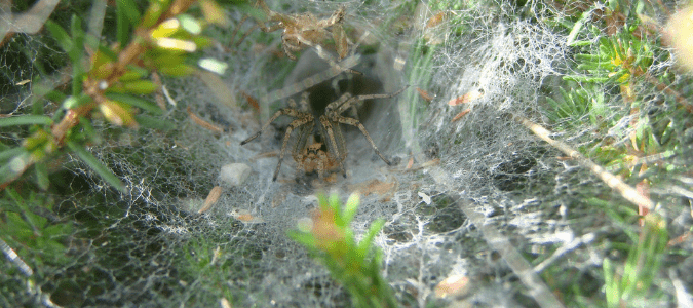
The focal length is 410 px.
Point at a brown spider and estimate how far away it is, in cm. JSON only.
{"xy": [324, 131], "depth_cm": 9.0}
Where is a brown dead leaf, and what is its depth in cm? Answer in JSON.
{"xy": [376, 188], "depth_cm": 7.8}
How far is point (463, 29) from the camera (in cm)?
7.2
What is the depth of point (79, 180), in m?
0.060
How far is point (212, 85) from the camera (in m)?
0.086
